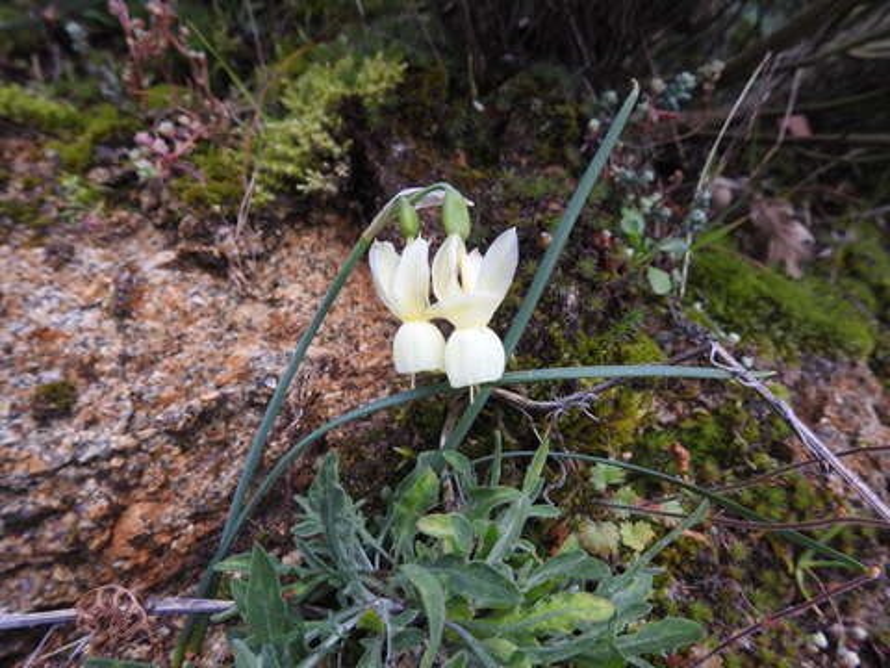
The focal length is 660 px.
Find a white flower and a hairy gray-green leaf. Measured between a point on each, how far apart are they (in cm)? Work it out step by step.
White flower: at (473, 305), depth ≈ 19.9 cm
Hairy gray-green leaf: at (266, 600), depth ≈ 20.4 cm
Offset across the image ≈ 11.1 cm
Depth offset = 20.4 - 19.9 = 0.5 cm
Distance = √(offset across the image² + depth offset²) = √(11.1² + 0.5²) = 11.1 cm
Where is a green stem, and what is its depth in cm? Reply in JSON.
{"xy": [699, 492], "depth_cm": 21.4}
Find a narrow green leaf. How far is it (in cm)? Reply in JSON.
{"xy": [559, 615], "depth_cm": 21.1}
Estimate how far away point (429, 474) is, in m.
0.226
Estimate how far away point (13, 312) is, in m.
0.277
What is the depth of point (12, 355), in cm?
26.6
